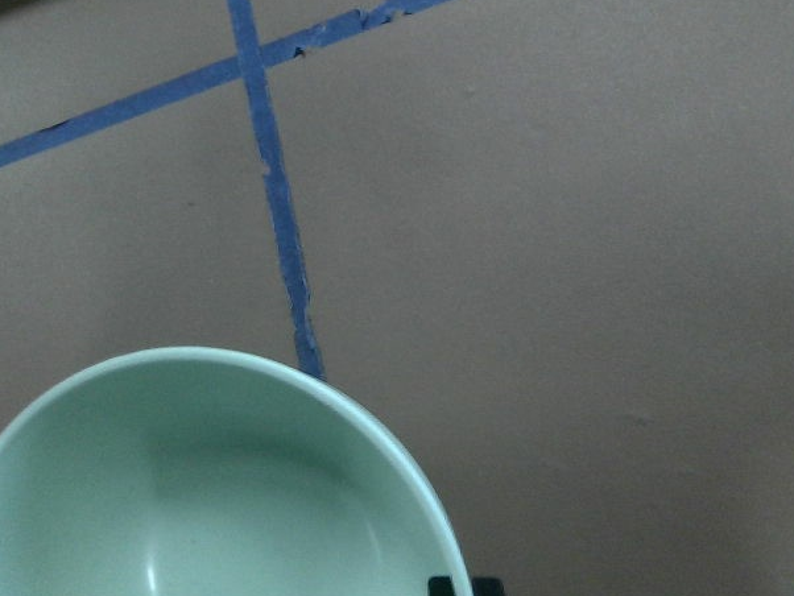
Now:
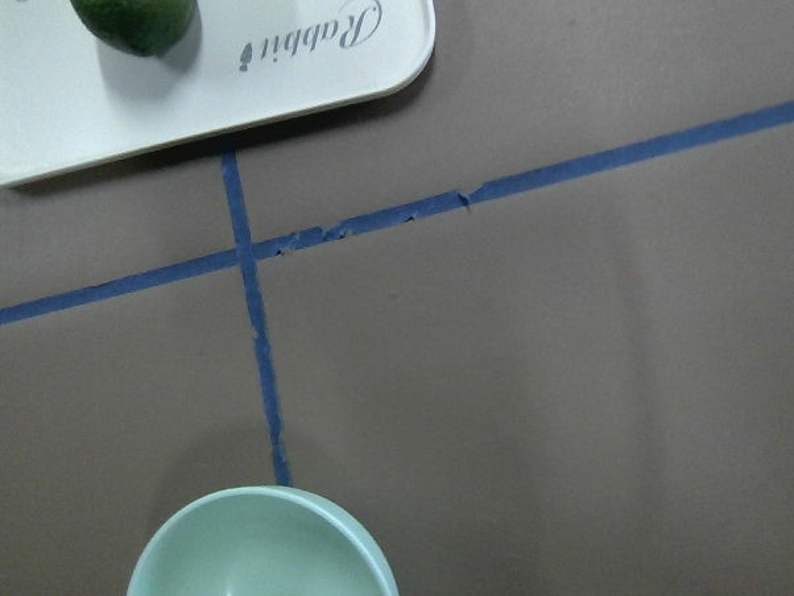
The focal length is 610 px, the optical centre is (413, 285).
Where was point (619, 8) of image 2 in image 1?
out of view
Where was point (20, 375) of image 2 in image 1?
out of view
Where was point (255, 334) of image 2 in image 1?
[266, 169]
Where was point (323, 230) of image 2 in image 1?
[362, 13]
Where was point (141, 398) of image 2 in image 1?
[109, 275]
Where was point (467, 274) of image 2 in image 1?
[580, 49]
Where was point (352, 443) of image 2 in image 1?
[414, 313]
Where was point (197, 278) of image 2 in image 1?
[184, 102]
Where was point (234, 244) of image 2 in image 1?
[234, 50]
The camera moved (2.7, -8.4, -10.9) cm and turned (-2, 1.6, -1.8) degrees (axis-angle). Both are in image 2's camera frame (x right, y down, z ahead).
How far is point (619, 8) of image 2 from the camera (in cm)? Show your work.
In image 1: out of view, so can't triangulate
Depth by eye ≈ 31.6 cm
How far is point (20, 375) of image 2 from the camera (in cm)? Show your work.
In image 1: out of view, so can't triangulate
Depth by eye ≈ 37.6 cm
